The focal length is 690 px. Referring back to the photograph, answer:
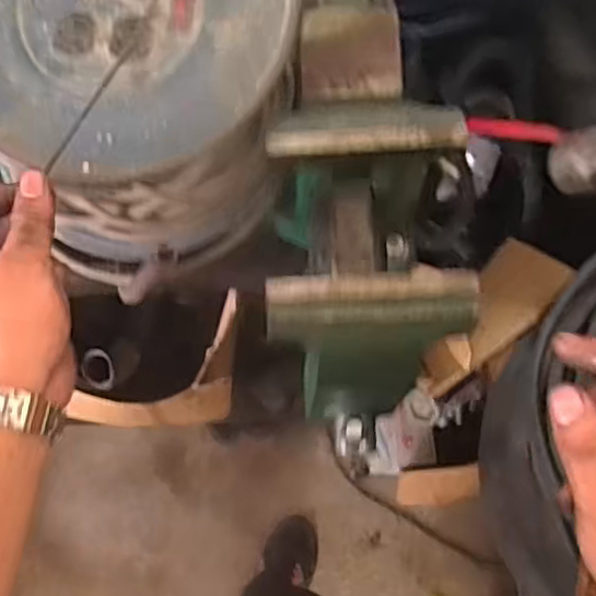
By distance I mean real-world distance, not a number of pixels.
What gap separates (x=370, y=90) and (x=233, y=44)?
11.4 cm

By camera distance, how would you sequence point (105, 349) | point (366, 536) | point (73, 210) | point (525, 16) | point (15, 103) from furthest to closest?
point (366, 536) → point (525, 16) → point (105, 349) → point (73, 210) → point (15, 103)

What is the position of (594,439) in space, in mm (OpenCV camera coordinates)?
(127, 64, 317)

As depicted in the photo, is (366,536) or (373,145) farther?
(366,536)

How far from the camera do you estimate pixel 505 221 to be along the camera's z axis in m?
1.113

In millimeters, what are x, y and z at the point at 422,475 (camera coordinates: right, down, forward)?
(216, 317, 1229)

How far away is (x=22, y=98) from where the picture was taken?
1.544ft

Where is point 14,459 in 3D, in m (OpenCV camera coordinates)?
(-0.144, 0.082, 0.329)

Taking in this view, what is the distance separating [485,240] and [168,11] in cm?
73.8

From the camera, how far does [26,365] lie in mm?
336

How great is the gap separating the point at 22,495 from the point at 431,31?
0.875 m

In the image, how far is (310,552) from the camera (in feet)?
4.424

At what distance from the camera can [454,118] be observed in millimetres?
496

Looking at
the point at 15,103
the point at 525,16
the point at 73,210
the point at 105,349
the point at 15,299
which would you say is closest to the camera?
the point at 15,299

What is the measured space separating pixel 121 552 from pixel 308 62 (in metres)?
1.107

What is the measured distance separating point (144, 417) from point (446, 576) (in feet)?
2.421

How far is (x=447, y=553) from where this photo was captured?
133.1cm

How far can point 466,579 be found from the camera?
1.309 metres

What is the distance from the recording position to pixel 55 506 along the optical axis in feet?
4.422

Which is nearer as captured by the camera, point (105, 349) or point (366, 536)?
point (105, 349)

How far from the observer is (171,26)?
49.0 cm

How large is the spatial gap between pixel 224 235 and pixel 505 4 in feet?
2.053

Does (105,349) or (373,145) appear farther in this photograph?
(105,349)
